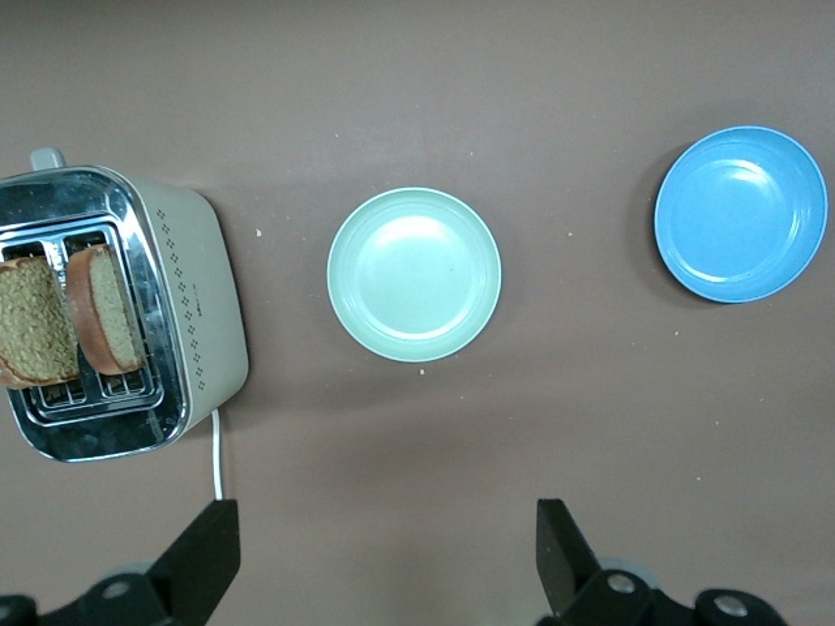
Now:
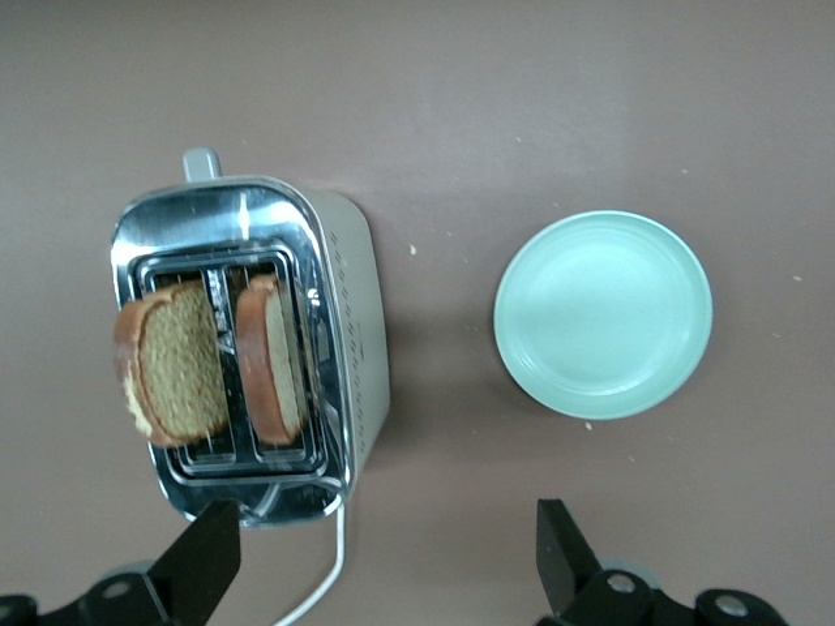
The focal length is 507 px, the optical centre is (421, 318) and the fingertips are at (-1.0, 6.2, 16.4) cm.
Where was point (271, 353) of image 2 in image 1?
[96, 298]
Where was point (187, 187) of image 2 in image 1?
[26, 175]
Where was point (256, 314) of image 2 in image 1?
[81, 267]
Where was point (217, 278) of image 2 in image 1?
[57, 248]
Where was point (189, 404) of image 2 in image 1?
[39, 353]
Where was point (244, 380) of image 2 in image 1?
[74, 320]
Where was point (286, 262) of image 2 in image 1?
[114, 231]
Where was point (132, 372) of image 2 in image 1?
out of view
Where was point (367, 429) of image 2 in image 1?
[209, 374]
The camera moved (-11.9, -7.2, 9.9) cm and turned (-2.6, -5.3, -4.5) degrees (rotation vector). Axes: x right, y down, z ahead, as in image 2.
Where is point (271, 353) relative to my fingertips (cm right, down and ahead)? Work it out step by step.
Same point in image 1: (96, 298)
Lens distortion: small
Without the rotation = (96, 298) rotated by (2.6, 5.3, 4.5) degrees = (161, 254)
Shift in x = 161 − 271 = -110 px
Pixels from centre = 161 − 421 = -260 px
Depth = (focal length × move right − pixels from centre × move ahead) ÷ shift = (507 × (-11.9) − (-260) × 9.9) ÷ (-110) = (-6033.3 − (-2574)) ÷ (-110) = -3459.3 ÷ (-110) = 31.4 cm
Right of the camera = (x − centre x) × depth ÷ focal length = (271 − 421) × 31.4 ÷ 507 = -9.3 cm
Down from the camera = (y − centre y) × depth ÷ focal length = (353 − 318) × 31.4 ÷ 507 = 2.2 cm
From the fingertips = (right, down, depth) − fingertips = (-9.3, 2.2, 31.4) − (-1.0, 6.2, 16.4) = (-8.3, -4.0, 15.0) cm
Would closing now pinch that exact spot? no
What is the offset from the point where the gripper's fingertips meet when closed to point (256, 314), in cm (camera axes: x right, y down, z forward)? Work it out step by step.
Same point in image 1: (81, 267)
Lens distortion: small
Without the rotation = (81, 267) rotated by (2.6, 5.3, 4.5) degrees = (149, 224)
Shift in x = 149 − 256 = -107 px
Pixels from centre = 149 − 421 = -272 px
Depth = (focal length × move right − pixels from centre × move ahead) ÷ shift = (507 × (-11.9) − (-272) × 9.9) ÷ (-107) = (-6033.3 − (-2692.8)) ÷ (-107) = -3340.5 ÷ (-107) = 31.2 cm
Right of the camera = (x − centre x) × depth ÷ focal length = (256 − 421) × 31.2 ÷ 507 = -10.2 cm
Down from the camera = (y − centre y) × depth ÷ focal length = (314 − 318) × 31.2 ÷ 507 = -0.2 cm
From the fingertips = (right, down, depth) − fingertips = (-10.2, -0.2, 31.2) − (-1.0, 6.2, 16.4) = (-9.2, -6.4, 14.8) cm
Would closing now pinch that exact spot? no
